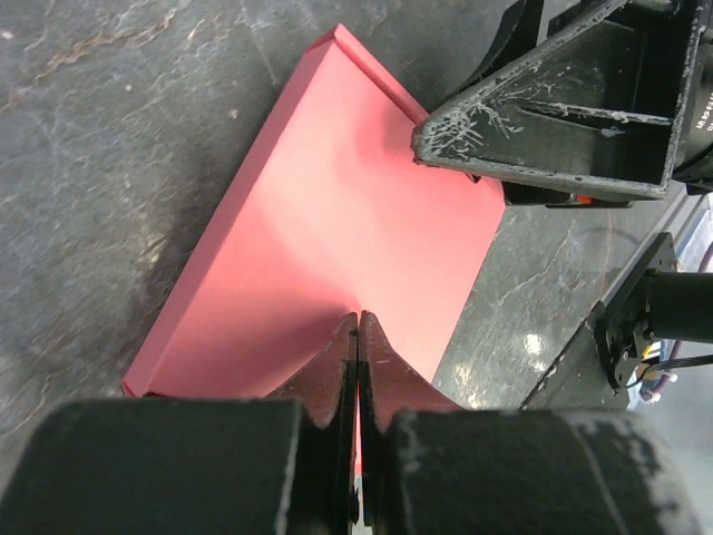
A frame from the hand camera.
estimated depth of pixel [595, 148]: 15 centimetres
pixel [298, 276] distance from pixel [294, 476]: 10 centimetres
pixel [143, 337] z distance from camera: 14 centimetres
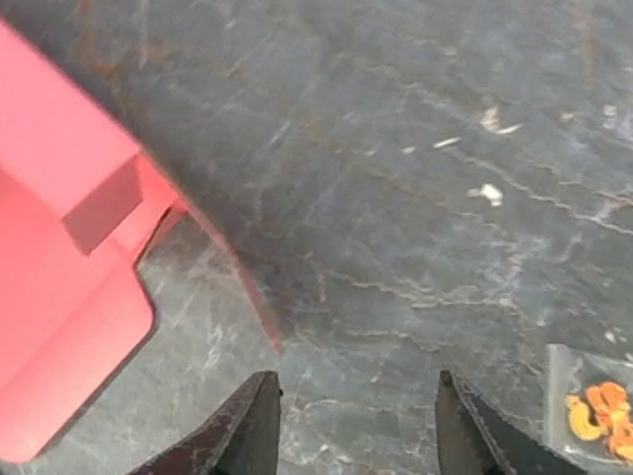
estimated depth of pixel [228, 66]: 24 centimetres
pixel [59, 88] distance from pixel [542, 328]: 17 centimetres
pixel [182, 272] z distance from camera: 24 centimetres
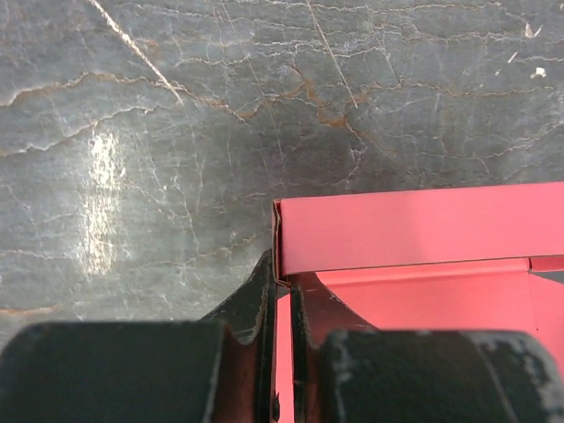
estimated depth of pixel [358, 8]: 18 centimetres
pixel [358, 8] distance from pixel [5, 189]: 19 centimetres
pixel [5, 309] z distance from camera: 17 centimetres
